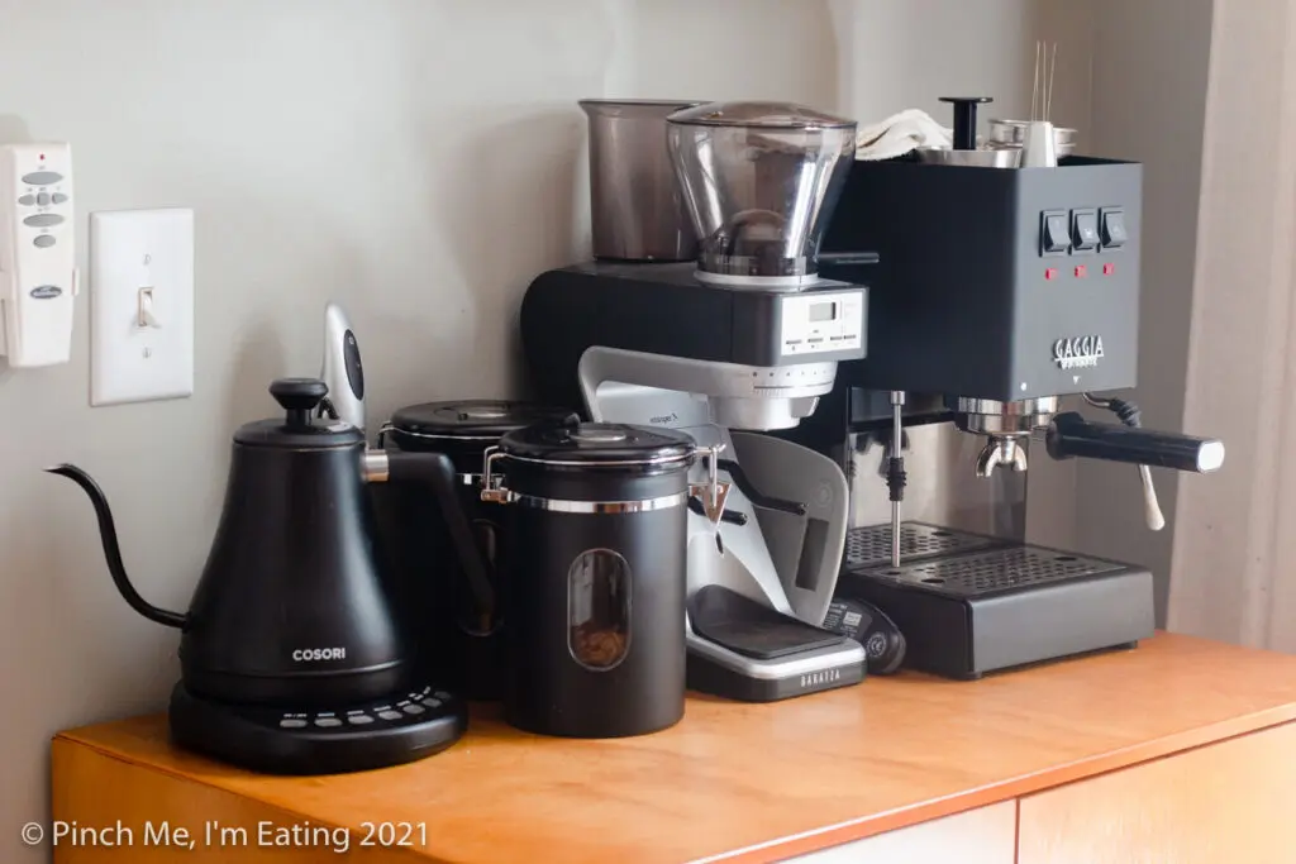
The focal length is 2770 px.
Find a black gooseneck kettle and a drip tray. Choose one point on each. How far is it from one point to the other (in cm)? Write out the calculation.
Black gooseneck kettle: at (304, 592), depth ≈ 154.1 cm
Drip tray: at (995, 600), depth ≈ 174.7 cm
Gap across the image ≈ 41.1 cm
Depth gap = 174.7 - 154.1 = 20.6 cm
Straight-line distance = √(gap across the image² + depth gap²) = √(41.1² + 20.6²) = 46.0 cm
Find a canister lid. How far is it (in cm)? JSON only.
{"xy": [598, 444], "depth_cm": 159.0}
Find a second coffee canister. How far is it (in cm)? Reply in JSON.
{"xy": [596, 574], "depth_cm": 159.7}
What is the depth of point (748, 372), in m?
1.651
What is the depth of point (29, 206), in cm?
153.9
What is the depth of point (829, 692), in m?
1.704
